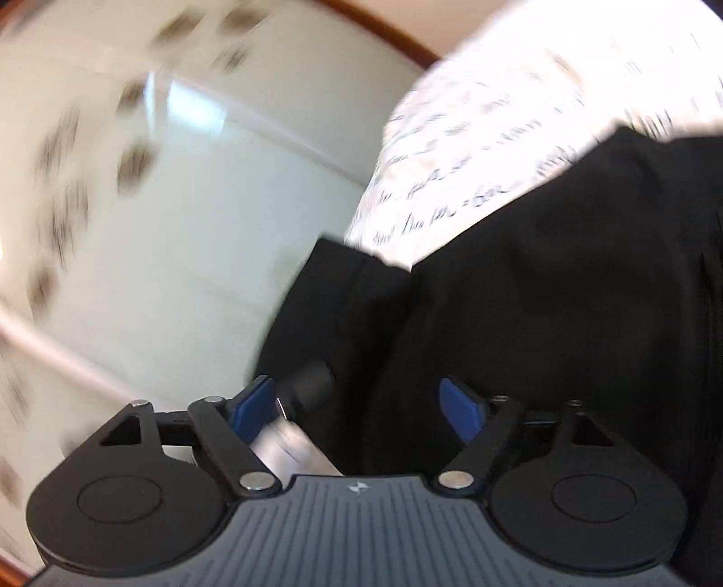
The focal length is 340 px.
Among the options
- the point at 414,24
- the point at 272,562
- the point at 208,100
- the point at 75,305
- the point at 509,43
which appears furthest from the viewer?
the point at 414,24

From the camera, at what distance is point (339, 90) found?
1.001m

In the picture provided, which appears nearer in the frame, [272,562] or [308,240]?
[272,562]

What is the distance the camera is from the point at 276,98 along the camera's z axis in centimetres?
89.0

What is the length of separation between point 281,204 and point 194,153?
0.924ft

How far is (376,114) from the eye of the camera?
1057mm

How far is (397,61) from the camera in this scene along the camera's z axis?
1.146 meters

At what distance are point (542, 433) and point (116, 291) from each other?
0.819 metres

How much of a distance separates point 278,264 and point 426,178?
1.746 feet

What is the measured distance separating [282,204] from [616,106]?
31.60 inches

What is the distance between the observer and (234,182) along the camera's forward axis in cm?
78.1

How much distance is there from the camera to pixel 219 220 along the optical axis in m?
0.752

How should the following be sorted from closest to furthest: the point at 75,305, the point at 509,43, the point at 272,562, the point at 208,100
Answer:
the point at 272,562
the point at 509,43
the point at 75,305
the point at 208,100

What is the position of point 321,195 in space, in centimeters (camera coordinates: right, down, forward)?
(-12.0, -31.5, 89.7)

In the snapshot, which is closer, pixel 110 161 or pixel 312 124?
pixel 110 161

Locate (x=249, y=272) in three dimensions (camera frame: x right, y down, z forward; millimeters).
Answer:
(-278, -86, 776)

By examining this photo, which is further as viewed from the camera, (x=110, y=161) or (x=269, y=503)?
(x=110, y=161)

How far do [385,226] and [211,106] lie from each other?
2.458 feet

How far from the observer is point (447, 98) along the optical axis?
409 millimetres

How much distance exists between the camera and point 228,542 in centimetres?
4.0

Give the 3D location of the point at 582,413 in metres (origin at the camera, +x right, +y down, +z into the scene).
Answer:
(0.062, 0.030, 0.077)

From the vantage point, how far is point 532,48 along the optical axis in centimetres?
26.0

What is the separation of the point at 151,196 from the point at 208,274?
10.03 inches
